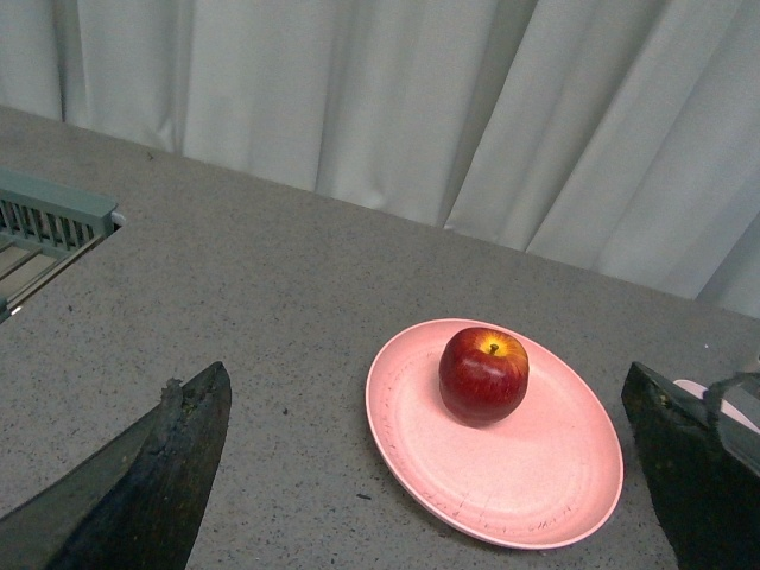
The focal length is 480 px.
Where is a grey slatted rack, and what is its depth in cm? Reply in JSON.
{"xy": [48, 232], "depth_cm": 58.5}
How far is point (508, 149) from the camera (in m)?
0.609
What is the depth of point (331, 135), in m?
0.667
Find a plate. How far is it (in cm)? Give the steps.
Pixel: (534, 476)
Edge pixels: (379, 353), (608, 516)
Size in the image = sqrt((608 - 379)^2 + (516 - 353)^2) = 281 px
Actual size ≈ 22.0 cm
Distance = focal length * actual size / size in the image = 480 * 22.0 / 281 = 37.6 cm
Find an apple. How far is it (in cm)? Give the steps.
Pixel: (483, 374)
Edge pixels: (483, 327), (483, 425)
Size in the image = 425 - 327 = 98 px
Actual size ≈ 8.3 cm
Distance = focal length * actual size / size in the image = 480 * 8.3 / 98 = 40.7 cm
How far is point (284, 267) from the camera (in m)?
0.549
